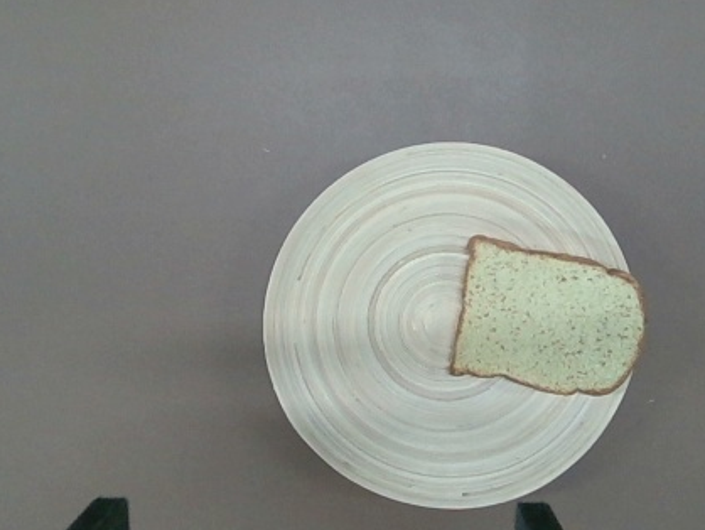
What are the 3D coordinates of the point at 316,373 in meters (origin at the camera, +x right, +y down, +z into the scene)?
(-0.030, 0.091, 0.548)

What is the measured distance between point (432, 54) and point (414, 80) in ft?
0.082

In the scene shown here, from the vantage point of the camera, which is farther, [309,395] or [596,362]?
[309,395]

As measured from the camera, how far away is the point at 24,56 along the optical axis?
0.554 metres

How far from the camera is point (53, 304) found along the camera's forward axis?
0.577m

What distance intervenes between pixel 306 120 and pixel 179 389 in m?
0.258

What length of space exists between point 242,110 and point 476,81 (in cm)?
19.6

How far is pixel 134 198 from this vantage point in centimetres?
56.2

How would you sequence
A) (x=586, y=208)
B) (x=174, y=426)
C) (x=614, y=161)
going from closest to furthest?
1. (x=586, y=208)
2. (x=614, y=161)
3. (x=174, y=426)

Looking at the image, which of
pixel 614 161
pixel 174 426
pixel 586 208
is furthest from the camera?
pixel 174 426

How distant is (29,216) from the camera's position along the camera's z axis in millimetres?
569

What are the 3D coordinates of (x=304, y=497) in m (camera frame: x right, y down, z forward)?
(-0.043, 0.207, 0.583)

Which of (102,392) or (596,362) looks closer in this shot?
(596,362)

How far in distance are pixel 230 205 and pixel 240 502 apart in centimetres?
26.5

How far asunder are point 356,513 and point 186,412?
17.7 centimetres

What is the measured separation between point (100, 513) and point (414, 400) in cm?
43.1

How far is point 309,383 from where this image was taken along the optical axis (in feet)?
1.796

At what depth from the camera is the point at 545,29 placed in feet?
1.722

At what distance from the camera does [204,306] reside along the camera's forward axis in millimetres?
570

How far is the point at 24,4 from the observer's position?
21.63 inches

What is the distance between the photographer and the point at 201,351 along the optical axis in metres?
0.574

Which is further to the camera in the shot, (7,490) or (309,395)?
(7,490)

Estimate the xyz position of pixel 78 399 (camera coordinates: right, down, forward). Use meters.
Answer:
(-0.244, 0.120, 0.585)
